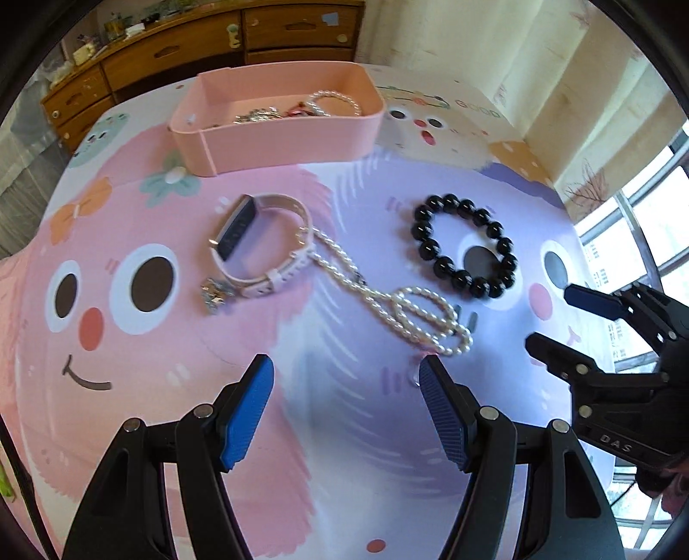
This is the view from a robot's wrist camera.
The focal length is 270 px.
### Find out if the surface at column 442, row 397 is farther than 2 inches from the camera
yes

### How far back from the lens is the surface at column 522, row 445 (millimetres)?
roughly 60 millimetres

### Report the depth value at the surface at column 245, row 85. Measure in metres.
roughly 0.21 metres

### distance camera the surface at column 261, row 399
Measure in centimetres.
roughly 10 centimetres

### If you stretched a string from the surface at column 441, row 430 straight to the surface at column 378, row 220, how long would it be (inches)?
roughly 6 inches

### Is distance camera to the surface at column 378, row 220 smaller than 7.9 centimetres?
no

